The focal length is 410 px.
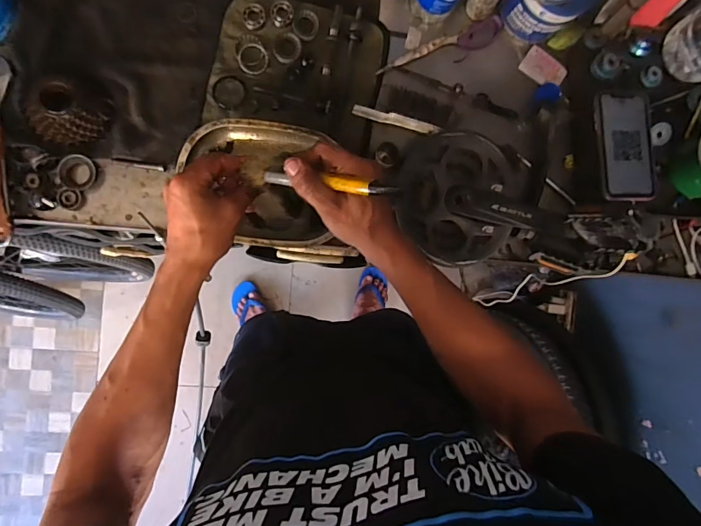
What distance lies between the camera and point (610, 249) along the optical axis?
1.795 feet

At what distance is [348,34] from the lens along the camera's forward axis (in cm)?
56.3

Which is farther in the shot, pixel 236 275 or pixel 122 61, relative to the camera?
pixel 236 275

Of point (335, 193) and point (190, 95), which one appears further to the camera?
point (190, 95)

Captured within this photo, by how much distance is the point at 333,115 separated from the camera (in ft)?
1.840

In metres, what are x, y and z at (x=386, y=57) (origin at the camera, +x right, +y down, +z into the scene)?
(0.050, -0.290, 0.585)

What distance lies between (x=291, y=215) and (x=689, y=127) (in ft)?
1.875

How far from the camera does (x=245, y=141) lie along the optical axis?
544mm

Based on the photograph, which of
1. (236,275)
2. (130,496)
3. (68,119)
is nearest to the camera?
(130,496)

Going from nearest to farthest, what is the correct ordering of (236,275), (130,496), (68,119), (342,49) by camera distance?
(130,496), (68,119), (342,49), (236,275)

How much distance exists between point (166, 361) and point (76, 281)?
43.87 inches

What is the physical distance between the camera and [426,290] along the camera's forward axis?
1.385ft

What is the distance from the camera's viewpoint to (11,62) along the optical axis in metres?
0.515

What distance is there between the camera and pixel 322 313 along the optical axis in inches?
56.71

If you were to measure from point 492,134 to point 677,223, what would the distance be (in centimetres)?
31.9

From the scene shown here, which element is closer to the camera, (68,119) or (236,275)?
(68,119)

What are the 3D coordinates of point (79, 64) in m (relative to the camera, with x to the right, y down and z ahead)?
(-0.353, -0.258, 0.532)

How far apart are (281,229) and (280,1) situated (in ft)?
0.999

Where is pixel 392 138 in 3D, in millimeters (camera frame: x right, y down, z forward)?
(59, -178, 593)

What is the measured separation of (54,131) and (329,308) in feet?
3.378

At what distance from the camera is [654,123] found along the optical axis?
58.1 centimetres

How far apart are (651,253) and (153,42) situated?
30.79 inches

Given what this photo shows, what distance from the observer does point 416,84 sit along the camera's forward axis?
23.55 inches
